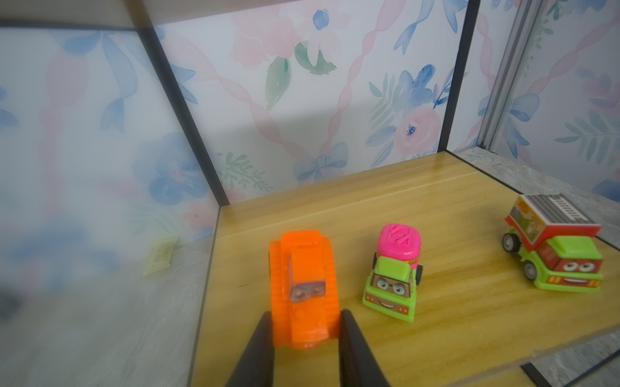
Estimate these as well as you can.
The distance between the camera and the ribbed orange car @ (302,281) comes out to 7.8 centimetres.
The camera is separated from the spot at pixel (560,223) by 12.8 centimetres.
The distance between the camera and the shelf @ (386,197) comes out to 22.6 centimetres.
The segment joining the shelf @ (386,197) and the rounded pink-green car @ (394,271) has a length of 11.2 centimetres.
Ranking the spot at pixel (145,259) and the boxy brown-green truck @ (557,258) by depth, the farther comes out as the spot at pixel (145,259).
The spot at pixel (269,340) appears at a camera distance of 7.6 centimetres.
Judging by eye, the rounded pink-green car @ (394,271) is 12.7 centimetres from the camera.
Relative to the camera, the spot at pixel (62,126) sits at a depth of 34.1 centimetres.
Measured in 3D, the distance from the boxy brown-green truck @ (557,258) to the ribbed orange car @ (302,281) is 15.4 centimetres.
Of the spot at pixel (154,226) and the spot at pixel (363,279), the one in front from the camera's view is the spot at pixel (363,279).
